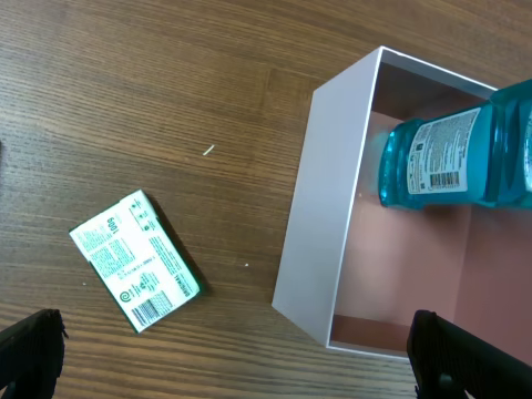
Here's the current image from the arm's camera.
How far forward of the tool tip is the bottle seen at [484, 155], along the tool axis? No need to be exact. 6 inches.
To center the gripper on the box seen at [467, 262], go left or right? Right.
What lateral offset separates the bottle seen at [484, 155] from the gripper's fingertips? No need to be exact. 6 inches right.
